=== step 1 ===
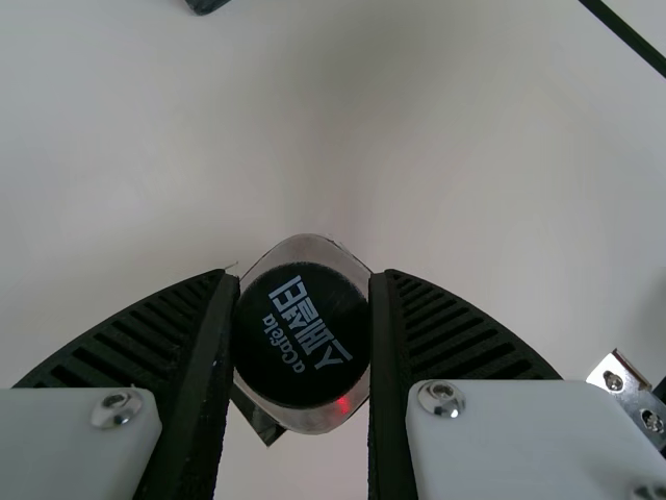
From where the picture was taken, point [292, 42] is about 13 in away.
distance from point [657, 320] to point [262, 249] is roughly 12 in
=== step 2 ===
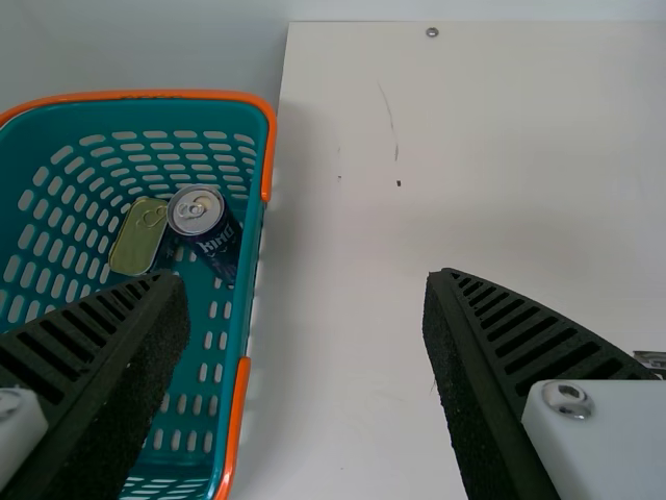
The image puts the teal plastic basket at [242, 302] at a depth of 11 in.
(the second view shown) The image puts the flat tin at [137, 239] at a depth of 19 in.
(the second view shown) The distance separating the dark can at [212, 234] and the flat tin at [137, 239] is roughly 7 in.
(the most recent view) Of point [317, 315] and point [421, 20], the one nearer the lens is point [317, 315].
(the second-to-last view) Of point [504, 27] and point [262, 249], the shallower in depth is point [262, 249].
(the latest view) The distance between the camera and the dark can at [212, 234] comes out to 15 in.
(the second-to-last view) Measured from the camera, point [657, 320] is 12 in away.
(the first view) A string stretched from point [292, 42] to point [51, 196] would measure 9 in.
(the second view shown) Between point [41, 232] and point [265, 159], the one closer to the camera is point [265, 159].
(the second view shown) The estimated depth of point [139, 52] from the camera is 21 in.
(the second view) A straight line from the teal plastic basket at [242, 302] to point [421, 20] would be 16 in long.
